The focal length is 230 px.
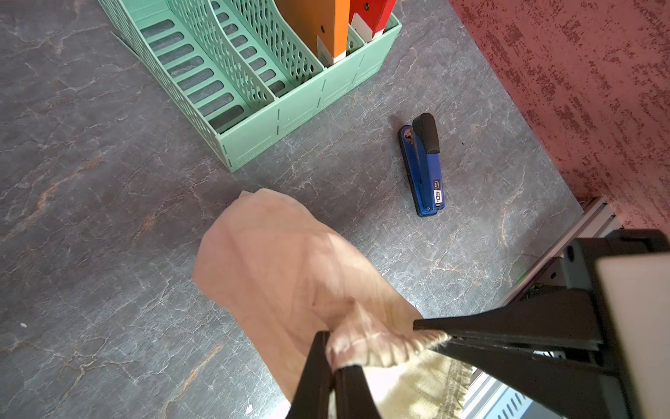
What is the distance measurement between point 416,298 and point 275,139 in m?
0.312

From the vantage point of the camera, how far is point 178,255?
0.975ft

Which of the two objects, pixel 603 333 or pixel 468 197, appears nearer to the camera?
pixel 603 333

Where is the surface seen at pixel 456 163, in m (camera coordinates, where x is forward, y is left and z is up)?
(0.446, -0.236, 0.078)

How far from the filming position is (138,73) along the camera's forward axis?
337 millimetres

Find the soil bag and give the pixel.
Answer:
(283, 261)

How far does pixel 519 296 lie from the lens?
0.404 metres

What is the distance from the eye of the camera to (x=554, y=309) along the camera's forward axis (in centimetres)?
10.5

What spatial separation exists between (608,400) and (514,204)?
454mm

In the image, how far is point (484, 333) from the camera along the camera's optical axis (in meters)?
0.116

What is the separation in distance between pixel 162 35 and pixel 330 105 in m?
0.268

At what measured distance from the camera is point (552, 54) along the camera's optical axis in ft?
1.624

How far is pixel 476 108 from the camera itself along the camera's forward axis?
494 mm

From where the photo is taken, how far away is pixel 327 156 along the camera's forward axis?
0.381m

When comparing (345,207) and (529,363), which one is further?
(345,207)

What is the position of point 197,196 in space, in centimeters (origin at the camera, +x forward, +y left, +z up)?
(31.9, 18.3, 1.4)
